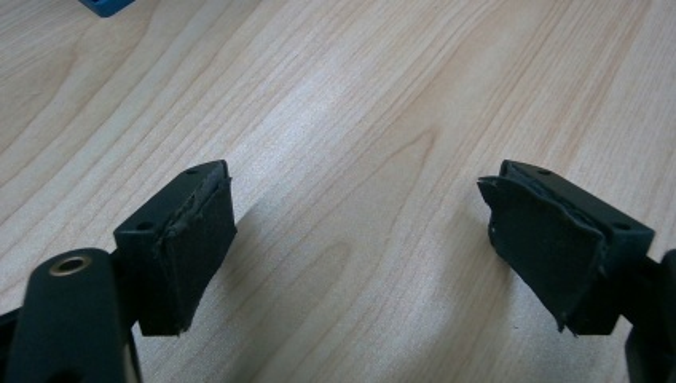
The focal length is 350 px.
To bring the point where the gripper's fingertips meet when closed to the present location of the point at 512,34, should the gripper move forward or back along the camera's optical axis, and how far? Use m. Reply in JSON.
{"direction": "forward", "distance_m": 0.028}

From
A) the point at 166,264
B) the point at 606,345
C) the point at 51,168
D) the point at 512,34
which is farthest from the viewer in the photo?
the point at 512,34

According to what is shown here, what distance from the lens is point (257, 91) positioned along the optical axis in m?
0.124

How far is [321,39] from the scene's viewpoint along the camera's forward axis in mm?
135

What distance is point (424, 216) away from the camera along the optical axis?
0.105m

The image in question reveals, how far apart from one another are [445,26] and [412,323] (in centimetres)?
11.4

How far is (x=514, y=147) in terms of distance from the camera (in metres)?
0.115

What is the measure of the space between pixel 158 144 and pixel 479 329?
113mm

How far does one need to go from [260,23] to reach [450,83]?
7.8cm

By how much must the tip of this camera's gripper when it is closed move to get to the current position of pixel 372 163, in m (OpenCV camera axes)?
(0.006, -0.005, 0.005)

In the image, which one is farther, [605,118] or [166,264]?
[605,118]

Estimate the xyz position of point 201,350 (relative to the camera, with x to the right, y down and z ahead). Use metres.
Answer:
(-0.036, 0.041, 0.090)

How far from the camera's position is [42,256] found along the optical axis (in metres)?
0.100

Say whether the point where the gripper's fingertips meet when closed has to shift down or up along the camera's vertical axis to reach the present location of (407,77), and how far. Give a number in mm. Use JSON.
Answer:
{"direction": "up", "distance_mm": 37}

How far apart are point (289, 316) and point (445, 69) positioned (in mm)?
102

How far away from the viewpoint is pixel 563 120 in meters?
0.120

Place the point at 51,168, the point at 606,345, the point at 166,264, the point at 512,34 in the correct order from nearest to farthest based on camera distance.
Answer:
the point at 166,264 → the point at 606,345 → the point at 51,168 → the point at 512,34

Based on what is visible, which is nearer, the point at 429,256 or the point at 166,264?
the point at 166,264

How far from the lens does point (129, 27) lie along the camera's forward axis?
13.7 cm

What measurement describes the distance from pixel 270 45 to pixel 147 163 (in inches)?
2.48

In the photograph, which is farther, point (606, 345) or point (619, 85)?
point (619, 85)

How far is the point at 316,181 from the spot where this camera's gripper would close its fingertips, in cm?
1.2

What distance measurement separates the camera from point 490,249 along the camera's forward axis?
0.101m

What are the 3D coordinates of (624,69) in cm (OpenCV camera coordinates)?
(10.7, -4.6, 12.9)

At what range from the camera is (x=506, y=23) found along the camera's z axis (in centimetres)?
13.9

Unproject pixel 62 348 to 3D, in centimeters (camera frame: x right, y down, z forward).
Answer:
(-3.8, 2.1, 4.7)

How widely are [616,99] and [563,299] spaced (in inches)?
3.90
